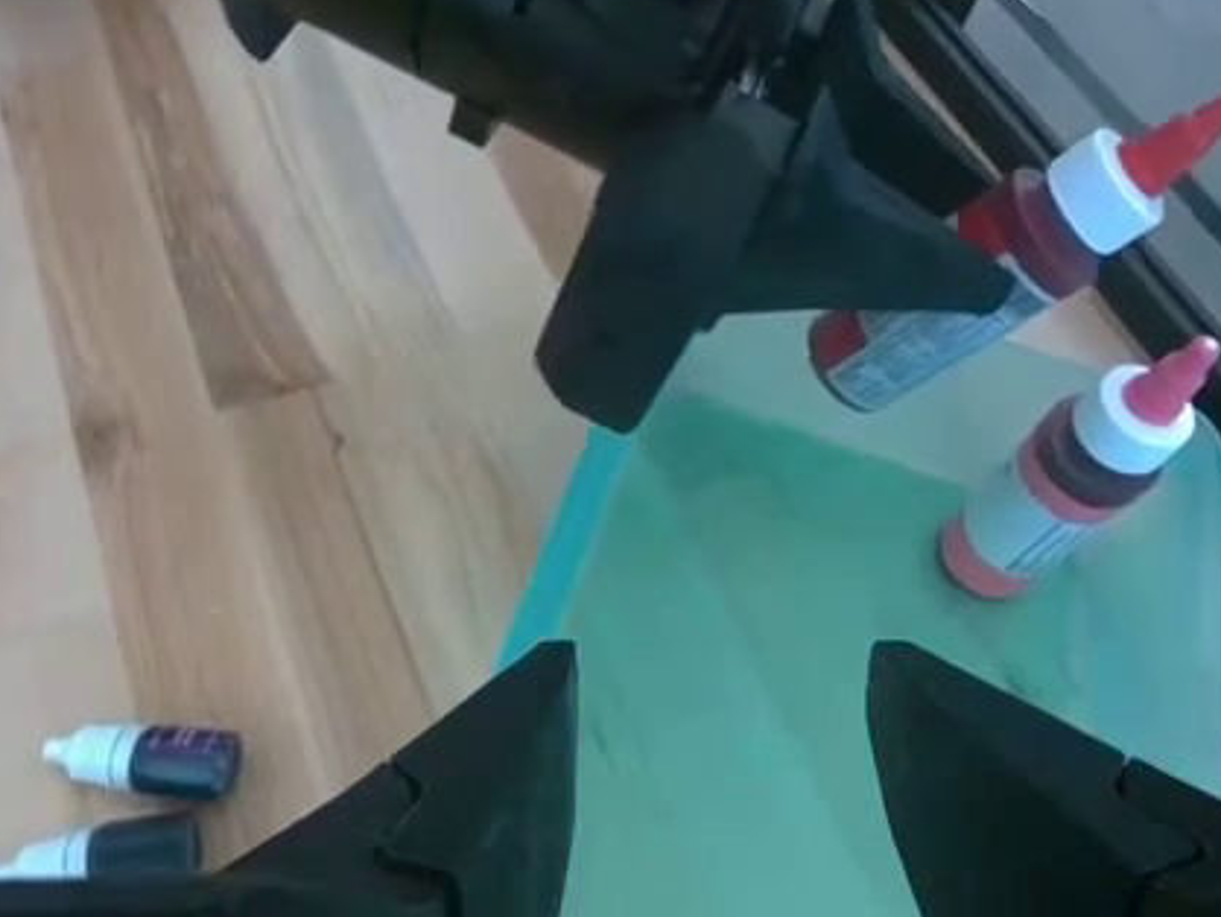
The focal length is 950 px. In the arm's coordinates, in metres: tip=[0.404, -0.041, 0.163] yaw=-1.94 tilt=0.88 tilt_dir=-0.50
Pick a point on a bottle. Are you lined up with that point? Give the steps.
Bottle: pixel (1055, 217)
Going straight down, the gripper lands at: (569, 889)
Error right in the image ≈ 0.099 m
Error up in the image ≈ 0.137 m
Image right, in the arm's axes = (cos(yaw), sin(yaw)) = (cos(-1.94), sin(-1.94)) = (-0.361, -0.933)
Image up, in the arm's axes = (-sin(yaw), cos(yaw)) = (0.933, -0.361)
Move = error right · image right + error up · image up = 0.099 · (-0.361, -0.933) + 0.137 · (0.933, -0.361) = (0.092, -0.142) m
New position = tip + move = (0.404, -0.041) + (0.092, -0.142) = (0.496, -0.183) m
Length of the move = √(0.092² + (-0.142)²) = 0.169 m
Lined up (within 0.02 m)? 0.169 ≥ 0.02, so no
